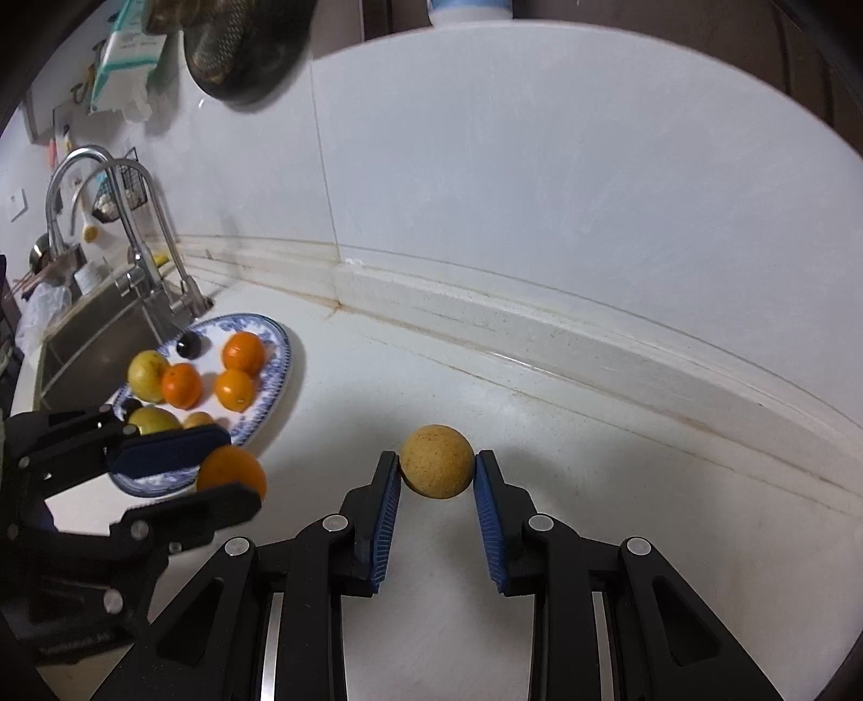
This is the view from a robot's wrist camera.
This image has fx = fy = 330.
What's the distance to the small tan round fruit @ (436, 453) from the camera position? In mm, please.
110 millimetres or so.
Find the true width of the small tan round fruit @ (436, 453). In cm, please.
It measures about 2.6 centimetres.
